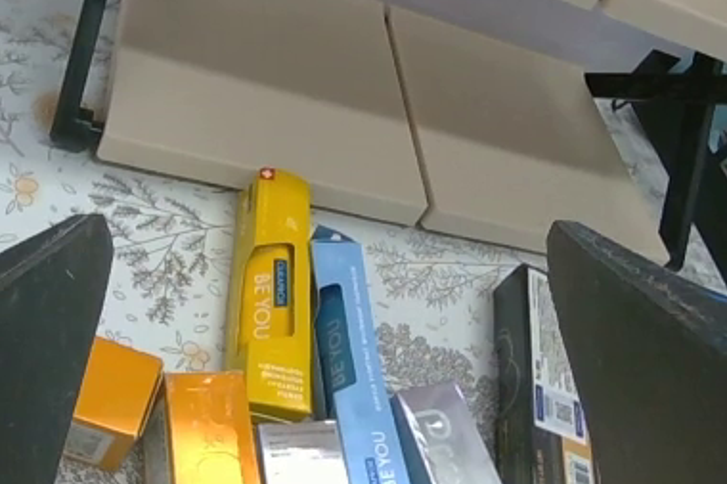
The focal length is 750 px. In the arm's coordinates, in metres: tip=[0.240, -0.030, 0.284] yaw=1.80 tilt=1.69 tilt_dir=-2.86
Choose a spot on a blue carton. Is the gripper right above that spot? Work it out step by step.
Blue carton: at (358, 404)
Where the gripper would land: below the picture
Error right in the picture: about 0.121 m
Error up in the picture: about 0.099 m
Picture right, in the arm's axes = (cos(yaw), sin(yaw)) = (cos(1.80), sin(1.80)) = (-0.227, 0.974)
Picture up, in the arm's axes = (-sin(yaw), cos(yaw)) = (-0.974, -0.227)
Move = error right * picture right + error up * picture up = 0.121 * (-0.227, 0.974) + 0.099 * (-0.974, -0.227) = (-0.124, 0.095) m
Goal = tip + move = (0.240, -0.030) + (-0.124, 0.095) = (0.116, 0.065) m
Distance to move = sqrt((-0.124)^2 + 0.095^2) = 0.156 m
Lined up (within 0.02 m)? 0.156 >= 0.02, so no
